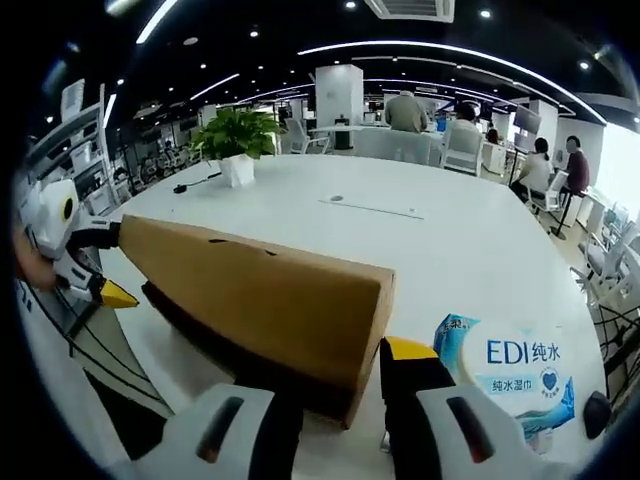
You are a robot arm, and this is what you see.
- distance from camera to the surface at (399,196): 0.612 m
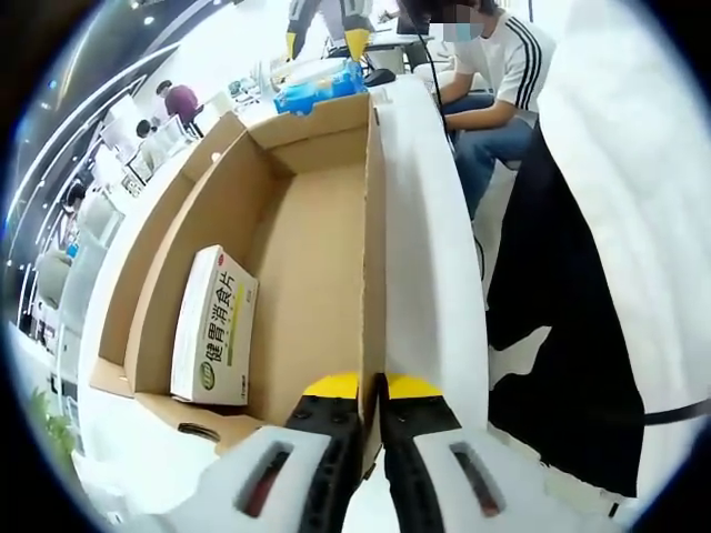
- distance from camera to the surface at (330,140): 0.241 m
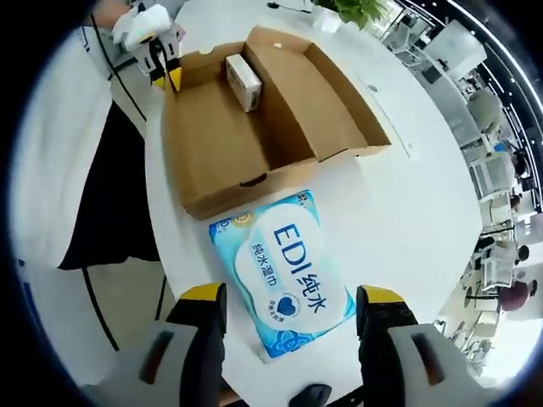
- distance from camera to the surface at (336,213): 0.288 m
